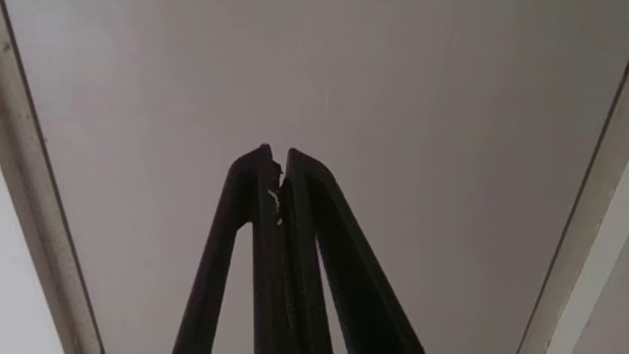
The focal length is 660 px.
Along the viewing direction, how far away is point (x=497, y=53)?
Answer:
About 557 millimetres.
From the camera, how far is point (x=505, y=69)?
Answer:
The camera is 567 millimetres from point (x=505, y=69).
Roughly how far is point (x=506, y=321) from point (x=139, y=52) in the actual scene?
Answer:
About 507 millimetres apart.
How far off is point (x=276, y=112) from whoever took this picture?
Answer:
Point (x=276, y=112) sits about 578 millimetres away.
